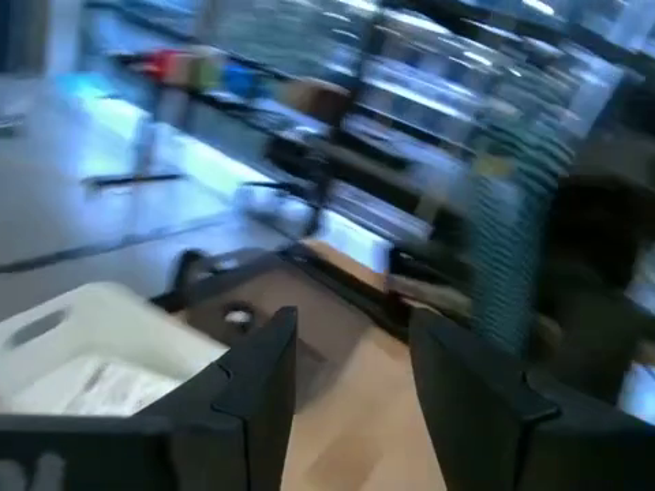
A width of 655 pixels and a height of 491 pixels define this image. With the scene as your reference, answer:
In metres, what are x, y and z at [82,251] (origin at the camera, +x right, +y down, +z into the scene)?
(-1.188, 0.030, 2.062)

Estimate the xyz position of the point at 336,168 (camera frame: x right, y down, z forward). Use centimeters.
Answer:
(1.9, -18.1, 104.5)

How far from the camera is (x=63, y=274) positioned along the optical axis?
6.097 feet

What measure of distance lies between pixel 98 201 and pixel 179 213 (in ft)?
1.559

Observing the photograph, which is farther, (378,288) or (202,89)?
(202,89)

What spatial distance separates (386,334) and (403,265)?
1.406 feet

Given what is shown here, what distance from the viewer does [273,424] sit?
0.252 ft

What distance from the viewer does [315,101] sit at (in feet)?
10.173

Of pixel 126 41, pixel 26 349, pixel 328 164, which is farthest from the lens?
pixel 126 41

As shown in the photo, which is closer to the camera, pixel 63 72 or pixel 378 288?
pixel 378 288

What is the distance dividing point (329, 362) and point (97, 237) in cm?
203.7

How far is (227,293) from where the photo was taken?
0.564 m

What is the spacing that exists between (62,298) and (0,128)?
3.404m

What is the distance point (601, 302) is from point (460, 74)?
2804mm

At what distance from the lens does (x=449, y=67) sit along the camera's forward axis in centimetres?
271.7

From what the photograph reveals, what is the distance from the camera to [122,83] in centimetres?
402.7

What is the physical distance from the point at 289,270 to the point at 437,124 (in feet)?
7.785

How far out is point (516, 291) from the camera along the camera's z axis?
0.203 metres

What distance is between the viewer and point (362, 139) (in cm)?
111.4

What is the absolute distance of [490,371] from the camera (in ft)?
0.238

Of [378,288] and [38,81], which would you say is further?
[38,81]

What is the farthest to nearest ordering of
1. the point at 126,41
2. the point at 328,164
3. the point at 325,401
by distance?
the point at 126,41
the point at 328,164
the point at 325,401

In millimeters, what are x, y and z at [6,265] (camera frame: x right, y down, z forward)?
(-1363, 84, 1776)
